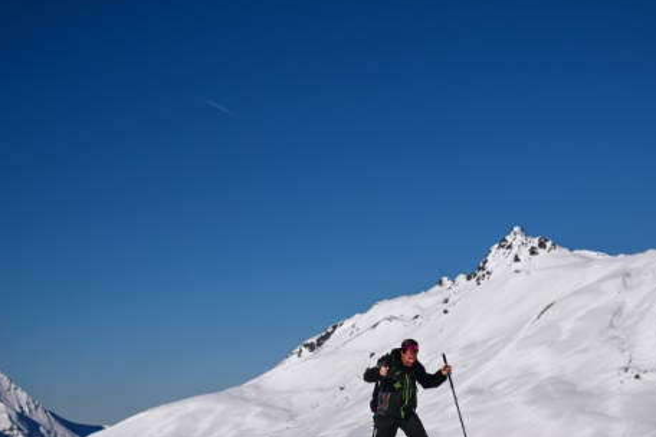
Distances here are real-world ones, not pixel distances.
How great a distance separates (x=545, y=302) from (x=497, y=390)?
20.6m

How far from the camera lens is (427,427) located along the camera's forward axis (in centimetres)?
3572

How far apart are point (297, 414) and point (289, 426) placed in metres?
5.81

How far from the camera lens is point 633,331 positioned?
108 ft

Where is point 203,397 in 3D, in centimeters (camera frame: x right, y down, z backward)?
(-1283, 1870, -7221)

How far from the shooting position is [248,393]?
76.2 metres

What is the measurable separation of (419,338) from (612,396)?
145ft

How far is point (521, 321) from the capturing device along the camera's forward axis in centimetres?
5329

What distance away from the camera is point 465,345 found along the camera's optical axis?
56.1 m

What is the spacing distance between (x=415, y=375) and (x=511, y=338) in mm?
36366

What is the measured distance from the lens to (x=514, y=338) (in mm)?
43784

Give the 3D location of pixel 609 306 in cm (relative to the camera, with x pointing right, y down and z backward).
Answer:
(1620, 513, -3827)

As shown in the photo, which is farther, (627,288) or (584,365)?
(627,288)

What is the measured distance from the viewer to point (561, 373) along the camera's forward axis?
3360 cm

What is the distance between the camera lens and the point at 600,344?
1335 inches

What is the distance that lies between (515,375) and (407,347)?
28.8 meters

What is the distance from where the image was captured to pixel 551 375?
33.9m

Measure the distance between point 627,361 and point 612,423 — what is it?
5280 millimetres

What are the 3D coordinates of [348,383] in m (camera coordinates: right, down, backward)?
(2.18, 16.70, -69.03)
